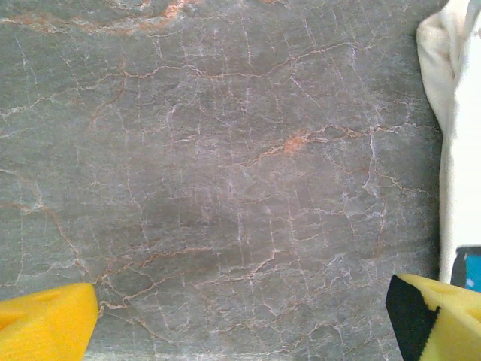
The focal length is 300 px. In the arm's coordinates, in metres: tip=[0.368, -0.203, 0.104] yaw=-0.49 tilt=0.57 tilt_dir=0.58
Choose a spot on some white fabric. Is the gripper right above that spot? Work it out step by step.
White fabric: pixel (449, 34)
Spot straight below the gripper: (198, 245)
Error right in the picture ≈ 0.191 m
Error up in the picture ≈ 0.150 m
Picture right, in the arm's axes = (cos(yaw), sin(yaw)) = (cos(-0.49), sin(-0.49)) = (0.882, -0.471)
Picture up, in the arm's axes = (-sin(yaw), cos(yaw)) = (0.471, 0.882)
Move = error right × picture right + error up × picture up = 0.191 × (0.882, -0.471) + 0.150 × (0.471, 0.882) = (0.239, 0.042) m
New position = tip + move = (0.368, -0.203) + (0.239, 0.042) = (0.607, -0.161) m
Length of the move = √(0.239² + 0.042²) = 0.243 m
Lined up (within 0.02 m)? 0.243 ≥ 0.02, so no
